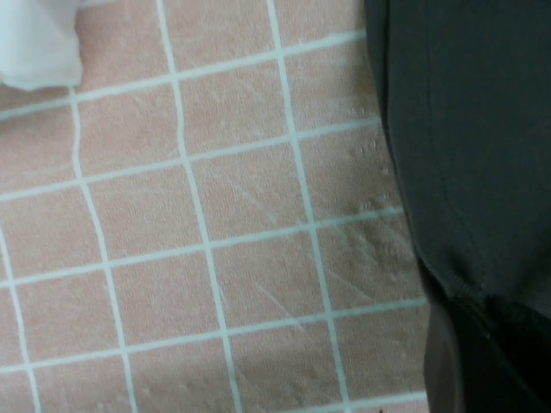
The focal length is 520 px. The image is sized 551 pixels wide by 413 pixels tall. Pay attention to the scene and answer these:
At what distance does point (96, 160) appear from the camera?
0.782 feet

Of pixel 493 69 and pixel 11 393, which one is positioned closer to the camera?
pixel 493 69

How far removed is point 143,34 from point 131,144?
0.162ft

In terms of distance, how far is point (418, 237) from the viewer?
0.216 metres

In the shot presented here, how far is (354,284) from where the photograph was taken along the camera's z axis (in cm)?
22.5

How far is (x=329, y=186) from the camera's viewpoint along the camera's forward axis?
0.225 metres

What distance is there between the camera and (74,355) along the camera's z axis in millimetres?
245

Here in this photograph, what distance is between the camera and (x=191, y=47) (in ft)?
0.756

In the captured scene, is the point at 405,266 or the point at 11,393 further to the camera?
the point at 11,393

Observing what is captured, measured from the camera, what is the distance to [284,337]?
0.230 meters

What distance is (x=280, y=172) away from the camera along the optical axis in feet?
0.746

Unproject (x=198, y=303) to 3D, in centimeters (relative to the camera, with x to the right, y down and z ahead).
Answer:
(-3.5, 4.4, 23.5)

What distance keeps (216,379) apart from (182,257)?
0.058 metres

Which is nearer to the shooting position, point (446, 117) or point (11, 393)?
point (446, 117)

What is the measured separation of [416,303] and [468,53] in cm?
10.7

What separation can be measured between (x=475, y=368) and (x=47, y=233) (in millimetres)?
209

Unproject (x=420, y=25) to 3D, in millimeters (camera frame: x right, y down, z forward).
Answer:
(61, -76, 218)

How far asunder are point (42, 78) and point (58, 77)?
0.040 feet

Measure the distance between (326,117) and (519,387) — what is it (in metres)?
0.155

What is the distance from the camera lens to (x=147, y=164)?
0.235 meters

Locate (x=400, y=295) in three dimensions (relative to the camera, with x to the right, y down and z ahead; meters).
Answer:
(0.054, 0.038, 0.223)
